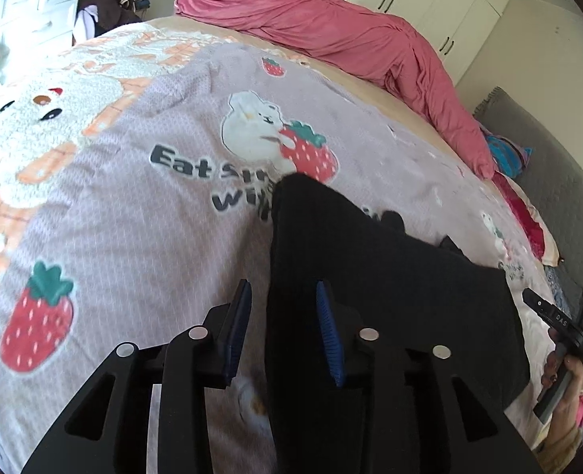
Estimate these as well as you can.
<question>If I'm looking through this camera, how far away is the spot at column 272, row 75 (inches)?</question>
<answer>15.1</answer>
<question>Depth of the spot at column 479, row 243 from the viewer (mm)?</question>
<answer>368</answer>
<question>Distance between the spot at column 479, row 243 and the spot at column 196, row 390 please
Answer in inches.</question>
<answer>19.6</answer>
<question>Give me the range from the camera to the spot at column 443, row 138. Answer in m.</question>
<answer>0.894</answer>
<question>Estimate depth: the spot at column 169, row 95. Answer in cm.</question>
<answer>22.5</answer>
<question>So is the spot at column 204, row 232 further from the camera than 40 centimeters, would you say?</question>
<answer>no</answer>
